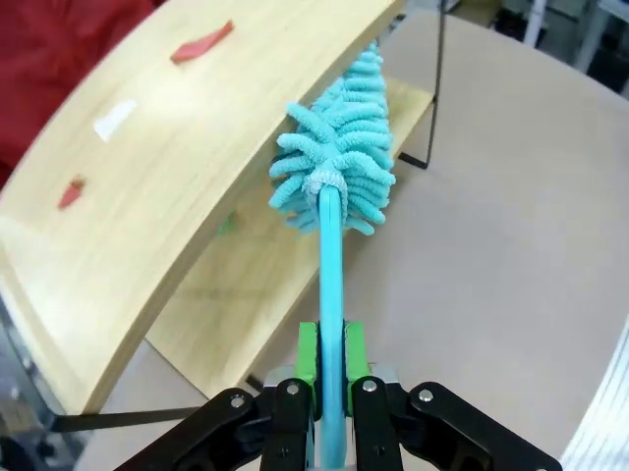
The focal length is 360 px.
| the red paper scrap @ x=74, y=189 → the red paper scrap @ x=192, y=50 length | 11.5 cm |
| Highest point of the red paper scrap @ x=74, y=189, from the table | 34.2 cm |
